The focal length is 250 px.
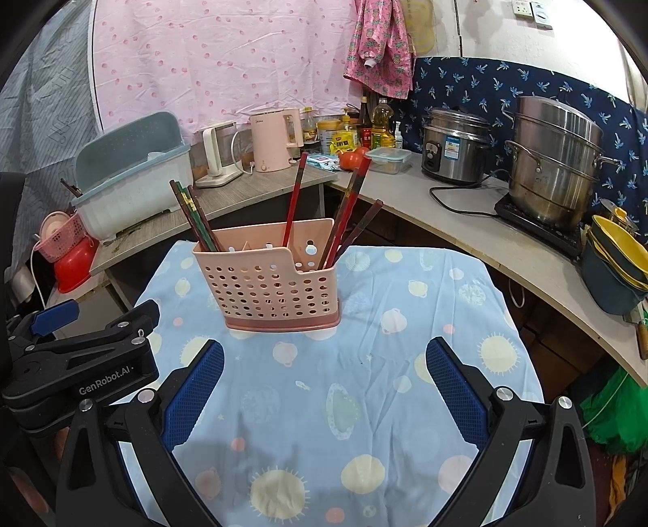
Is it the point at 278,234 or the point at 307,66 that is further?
the point at 307,66

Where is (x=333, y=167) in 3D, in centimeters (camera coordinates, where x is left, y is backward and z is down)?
(-2.9, -85.7, -38.3)

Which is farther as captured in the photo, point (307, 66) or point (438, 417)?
point (307, 66)

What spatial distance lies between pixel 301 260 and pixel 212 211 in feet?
1.289

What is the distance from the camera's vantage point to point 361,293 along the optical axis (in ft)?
1.342

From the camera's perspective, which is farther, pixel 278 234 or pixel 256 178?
pixel 256 178

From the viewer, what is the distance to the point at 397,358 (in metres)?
0.312

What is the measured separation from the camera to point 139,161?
2.077 feet

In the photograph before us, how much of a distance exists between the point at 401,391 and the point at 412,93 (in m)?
1.246

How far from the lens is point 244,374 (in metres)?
0.310

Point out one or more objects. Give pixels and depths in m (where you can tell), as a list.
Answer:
- steel steamer pot [555, 158]
- rice cooker [455, 142]: 0.650 m

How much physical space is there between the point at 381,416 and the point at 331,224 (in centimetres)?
24.7

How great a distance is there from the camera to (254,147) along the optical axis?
81.9 centimetres

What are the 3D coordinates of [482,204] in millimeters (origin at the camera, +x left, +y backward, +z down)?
(-474, -637, -207)

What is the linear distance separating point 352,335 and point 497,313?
0.786 feet

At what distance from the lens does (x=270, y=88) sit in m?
0.809

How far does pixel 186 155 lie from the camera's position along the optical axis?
1.921 feet

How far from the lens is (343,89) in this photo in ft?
3.236
